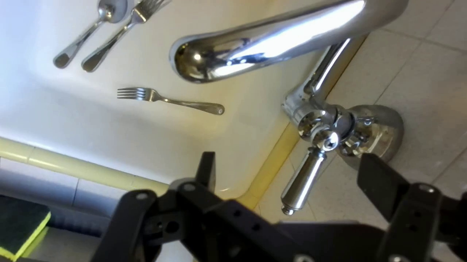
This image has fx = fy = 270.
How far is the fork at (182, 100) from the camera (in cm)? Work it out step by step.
Actual span ≈ 21.8 cm
Opposite edges: (117, 90), (224, 108)
Span in the image = √((224 − 117)² + (108 − 90)²) = 109 px
Distance from the camera = focal length × actual span / span in the image = 270 × 21.8 / 109 = 54.0 cm
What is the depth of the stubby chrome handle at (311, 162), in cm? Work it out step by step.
Actual span ≈ 7.7 cm
Opposite edges: (284, 213), (330, 127)
Span in the image = √((330 − 284)² + (213 − 127)²) = 98 px
Distance from the camera = focal length × actual span / span in the image = 270 × 7.7 / 98 = 21.2 cm
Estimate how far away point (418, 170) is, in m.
0.223
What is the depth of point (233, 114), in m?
0.575
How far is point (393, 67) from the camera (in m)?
0.286
